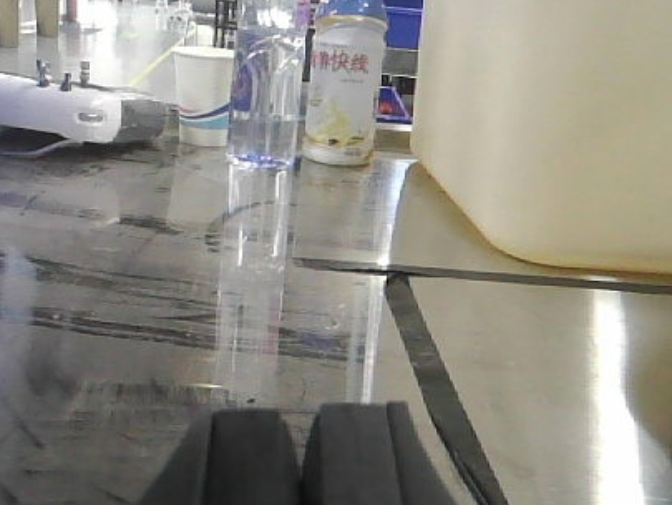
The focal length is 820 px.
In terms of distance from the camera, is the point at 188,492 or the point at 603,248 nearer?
the point at 188,492

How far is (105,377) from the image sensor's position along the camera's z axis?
318 millimetres

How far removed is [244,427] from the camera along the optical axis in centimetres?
10.2

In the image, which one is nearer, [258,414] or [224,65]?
[258,414]

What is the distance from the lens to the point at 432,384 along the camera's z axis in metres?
0.34

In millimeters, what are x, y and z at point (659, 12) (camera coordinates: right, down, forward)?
(175, -130, 459)

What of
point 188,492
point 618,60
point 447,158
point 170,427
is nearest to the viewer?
point 188,492

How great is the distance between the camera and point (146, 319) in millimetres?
374

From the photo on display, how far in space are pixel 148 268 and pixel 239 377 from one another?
128 mm

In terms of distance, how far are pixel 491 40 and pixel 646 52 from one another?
0.330 ft

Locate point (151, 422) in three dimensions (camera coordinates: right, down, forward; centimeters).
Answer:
(-6.6, 6.1, 29.1)

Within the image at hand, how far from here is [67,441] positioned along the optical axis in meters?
0.28

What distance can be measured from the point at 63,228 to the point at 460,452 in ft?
0.95

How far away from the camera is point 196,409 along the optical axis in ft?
1.00

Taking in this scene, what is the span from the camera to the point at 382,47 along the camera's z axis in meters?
0.69

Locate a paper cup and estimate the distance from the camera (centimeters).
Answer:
(203, 97), 71.5 centimeters

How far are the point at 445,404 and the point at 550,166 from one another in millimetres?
220

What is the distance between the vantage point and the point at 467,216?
0.59 meters
